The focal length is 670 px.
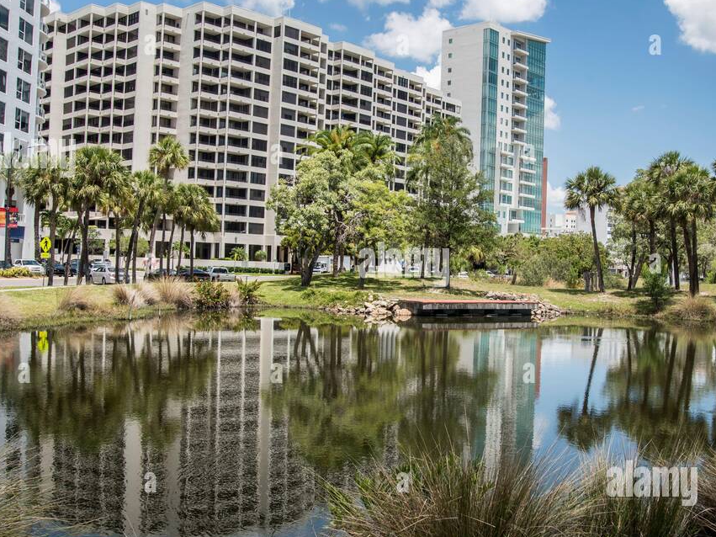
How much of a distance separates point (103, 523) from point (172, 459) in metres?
2.89

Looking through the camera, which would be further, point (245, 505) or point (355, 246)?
point (355, 246)

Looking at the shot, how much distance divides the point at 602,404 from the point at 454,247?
4486cm

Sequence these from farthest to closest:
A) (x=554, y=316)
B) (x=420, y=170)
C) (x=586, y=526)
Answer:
(x=420, y=170)
(x=554, y=316)
(x=586, y=526)

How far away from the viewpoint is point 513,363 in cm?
2570

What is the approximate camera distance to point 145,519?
9086mm

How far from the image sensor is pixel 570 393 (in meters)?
19.3

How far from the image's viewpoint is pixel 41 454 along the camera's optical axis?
11737 millimetres

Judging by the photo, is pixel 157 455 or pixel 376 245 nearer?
pixel 157 455

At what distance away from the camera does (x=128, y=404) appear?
1623 cm

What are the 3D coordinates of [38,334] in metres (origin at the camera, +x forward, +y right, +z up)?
(29.44, -13.57, -2.86)

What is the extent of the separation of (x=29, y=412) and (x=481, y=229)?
50.2 metres

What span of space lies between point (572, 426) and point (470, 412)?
256 centimetres

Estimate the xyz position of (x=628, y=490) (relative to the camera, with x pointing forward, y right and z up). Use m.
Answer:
(6.55, 2.77, -2.26)

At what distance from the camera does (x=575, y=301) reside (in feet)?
186

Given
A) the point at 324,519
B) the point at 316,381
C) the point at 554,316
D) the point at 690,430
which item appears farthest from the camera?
the point at 554,316

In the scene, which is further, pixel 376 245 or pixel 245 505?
pixel 376 245

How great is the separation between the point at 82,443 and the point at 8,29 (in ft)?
221

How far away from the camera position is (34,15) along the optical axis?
239ft

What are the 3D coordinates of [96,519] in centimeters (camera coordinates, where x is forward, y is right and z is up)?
(905, -348, -337)

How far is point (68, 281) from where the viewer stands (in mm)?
53093

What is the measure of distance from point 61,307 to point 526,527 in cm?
3367

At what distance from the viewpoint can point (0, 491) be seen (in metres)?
6.43
